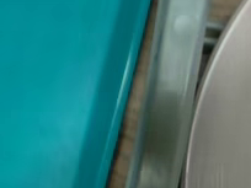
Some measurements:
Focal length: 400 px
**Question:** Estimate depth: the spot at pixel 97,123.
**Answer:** Approximately 20.3cm.

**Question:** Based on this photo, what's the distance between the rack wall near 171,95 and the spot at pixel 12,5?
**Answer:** Estimated: 14.1cm.

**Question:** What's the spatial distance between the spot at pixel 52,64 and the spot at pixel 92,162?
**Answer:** My estimate is 5.6cm.

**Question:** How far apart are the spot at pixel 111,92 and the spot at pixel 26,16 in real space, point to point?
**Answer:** It comes to 6.3cm.

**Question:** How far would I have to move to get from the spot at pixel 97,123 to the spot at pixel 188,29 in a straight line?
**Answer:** That's roughly 10.7cm.

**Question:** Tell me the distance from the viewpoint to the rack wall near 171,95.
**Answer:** Around 10.5cm.

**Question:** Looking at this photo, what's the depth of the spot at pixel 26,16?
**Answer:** Depth: 21.4cm.

